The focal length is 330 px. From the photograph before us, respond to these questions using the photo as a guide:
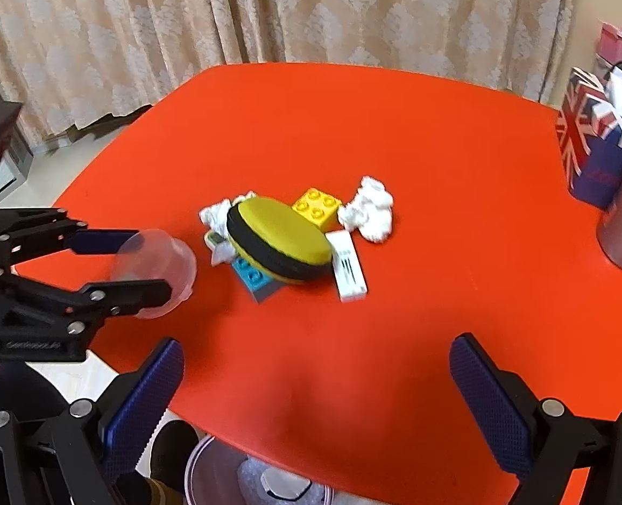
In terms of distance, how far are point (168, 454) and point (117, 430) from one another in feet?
2.048

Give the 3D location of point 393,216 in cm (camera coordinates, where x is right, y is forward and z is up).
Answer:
(7.0, 27.6, 3.1)

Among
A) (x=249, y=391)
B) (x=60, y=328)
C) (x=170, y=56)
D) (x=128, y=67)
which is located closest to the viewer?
(x=60, y=328)

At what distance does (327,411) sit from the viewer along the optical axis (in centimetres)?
18.7

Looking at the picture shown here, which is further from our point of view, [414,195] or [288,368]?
[414,195]

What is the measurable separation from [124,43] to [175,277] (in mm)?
1396

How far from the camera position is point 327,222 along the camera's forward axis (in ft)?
0.856

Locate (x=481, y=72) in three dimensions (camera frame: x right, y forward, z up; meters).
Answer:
(0.635, 0.984, 0.672)

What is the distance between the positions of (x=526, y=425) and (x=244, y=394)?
0.576 ft

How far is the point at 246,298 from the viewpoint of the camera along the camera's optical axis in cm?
24.3

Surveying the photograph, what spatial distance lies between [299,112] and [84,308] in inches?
13.84

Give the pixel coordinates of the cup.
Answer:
(156, 271)

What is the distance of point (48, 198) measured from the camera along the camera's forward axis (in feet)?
4.159

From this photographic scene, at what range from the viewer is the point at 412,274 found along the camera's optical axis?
24.0 centimetres

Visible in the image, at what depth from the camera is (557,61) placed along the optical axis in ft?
2.670

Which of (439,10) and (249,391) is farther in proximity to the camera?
(439,10)

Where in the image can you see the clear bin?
(256,502)

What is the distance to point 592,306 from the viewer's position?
0.642 feet

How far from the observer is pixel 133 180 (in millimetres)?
357
